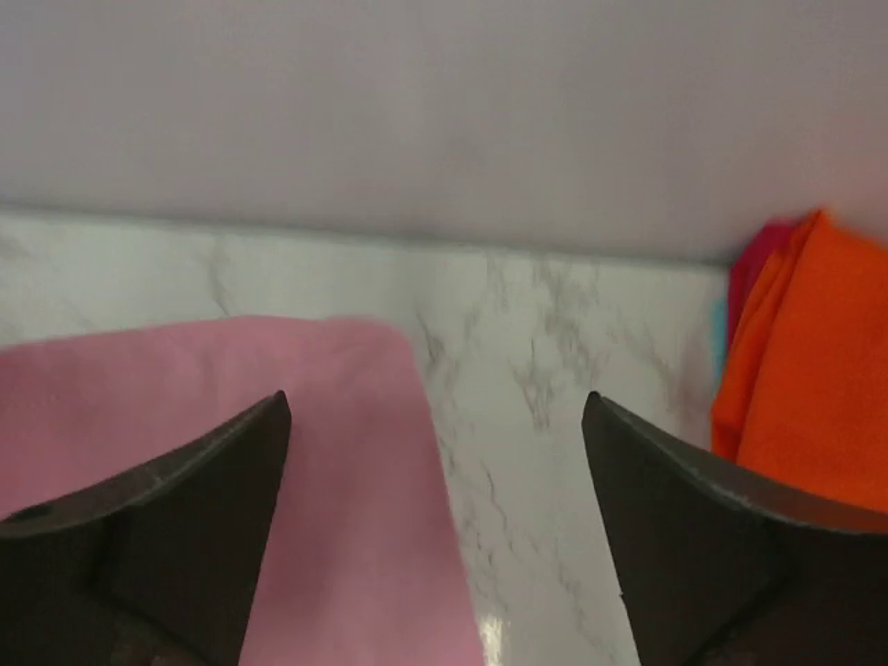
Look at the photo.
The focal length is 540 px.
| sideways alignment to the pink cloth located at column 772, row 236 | Right 0.25 metres |
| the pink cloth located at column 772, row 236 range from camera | 0.39 metres |
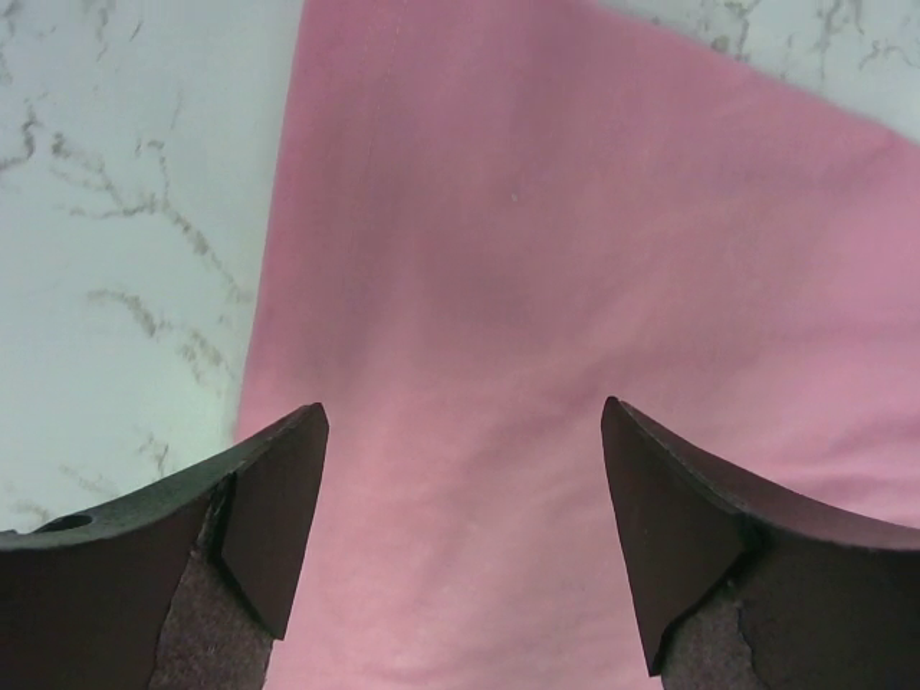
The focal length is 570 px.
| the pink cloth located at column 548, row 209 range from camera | 0.15 metres |
